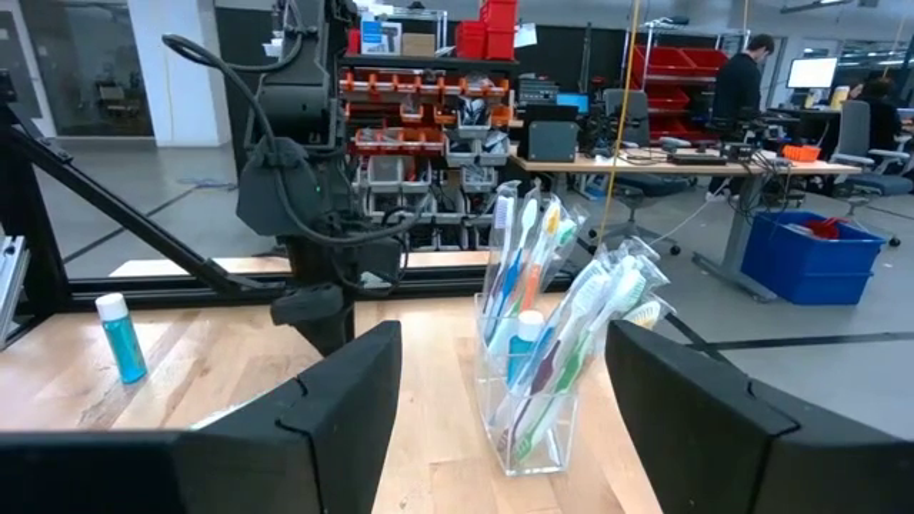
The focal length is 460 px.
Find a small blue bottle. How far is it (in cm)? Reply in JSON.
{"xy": [109, 304], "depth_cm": 44.4}
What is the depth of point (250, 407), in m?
0.064
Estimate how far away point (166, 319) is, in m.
0.593
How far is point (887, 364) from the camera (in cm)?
202.4
